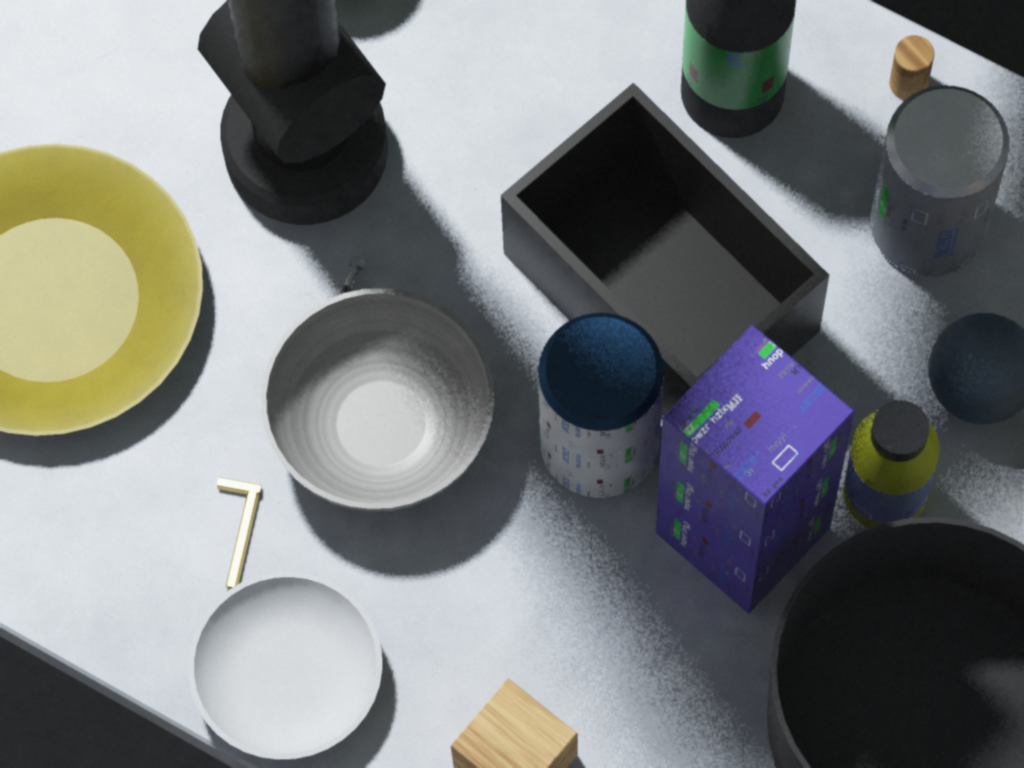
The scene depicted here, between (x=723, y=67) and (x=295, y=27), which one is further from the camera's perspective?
(x=723, y=67)

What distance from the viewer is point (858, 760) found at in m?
1.970

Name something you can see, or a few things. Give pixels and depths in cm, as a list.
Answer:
- box [751, 468]: 182.8 cm
- bowl [377, 399]: 204.5 cm

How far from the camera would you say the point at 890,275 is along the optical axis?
206.9 cm

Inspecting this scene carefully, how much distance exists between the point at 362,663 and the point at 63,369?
243 mm

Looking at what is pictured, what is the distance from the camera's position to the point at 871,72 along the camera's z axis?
211.2 cm

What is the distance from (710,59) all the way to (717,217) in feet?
0.300

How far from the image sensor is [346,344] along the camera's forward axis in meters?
2.044

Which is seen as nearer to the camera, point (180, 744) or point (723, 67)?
point (723, 67)

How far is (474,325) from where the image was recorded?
6.770 ft

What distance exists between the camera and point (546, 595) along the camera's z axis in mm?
2009

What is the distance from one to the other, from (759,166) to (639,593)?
263mm

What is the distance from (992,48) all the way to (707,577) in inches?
38.72

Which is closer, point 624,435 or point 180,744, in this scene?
point 624,435

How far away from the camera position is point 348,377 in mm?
2049

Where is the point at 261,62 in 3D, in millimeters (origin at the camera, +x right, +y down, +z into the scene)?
(-132, -169, 1930)

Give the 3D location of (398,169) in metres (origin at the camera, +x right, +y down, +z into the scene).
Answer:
(-0.065, -0.122, 2.097)

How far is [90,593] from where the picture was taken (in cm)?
201.4
